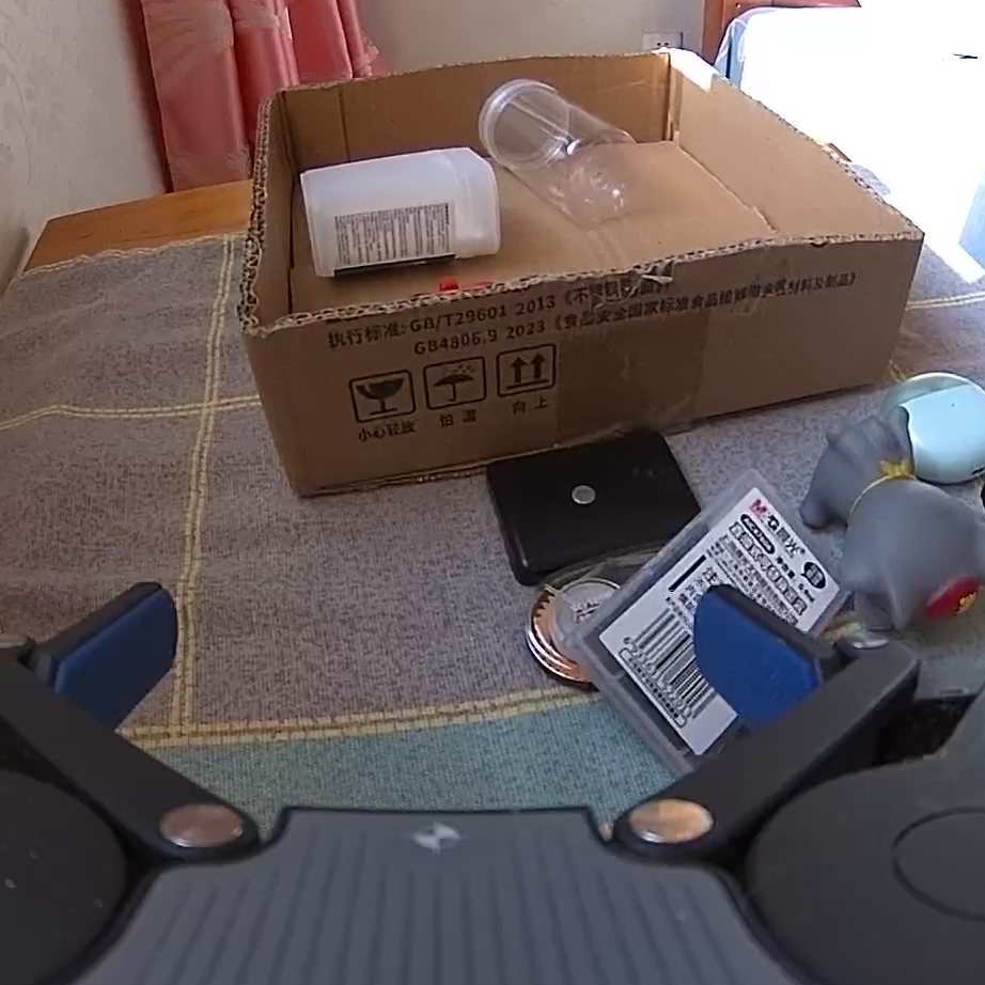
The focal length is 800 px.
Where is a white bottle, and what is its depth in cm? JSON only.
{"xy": [405, 207], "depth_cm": 33.3}
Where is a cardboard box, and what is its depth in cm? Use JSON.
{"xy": [755, 280], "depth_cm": 25.5}
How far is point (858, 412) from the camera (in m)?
0.298
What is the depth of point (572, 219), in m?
0.390
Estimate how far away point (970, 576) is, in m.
0.193
